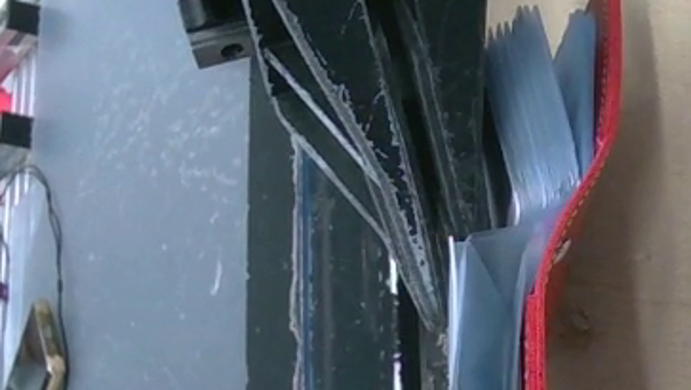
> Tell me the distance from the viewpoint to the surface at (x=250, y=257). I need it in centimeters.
41.6cm
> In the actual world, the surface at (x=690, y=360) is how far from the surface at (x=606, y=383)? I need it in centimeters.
3.0cm
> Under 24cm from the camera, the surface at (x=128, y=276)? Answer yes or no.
no
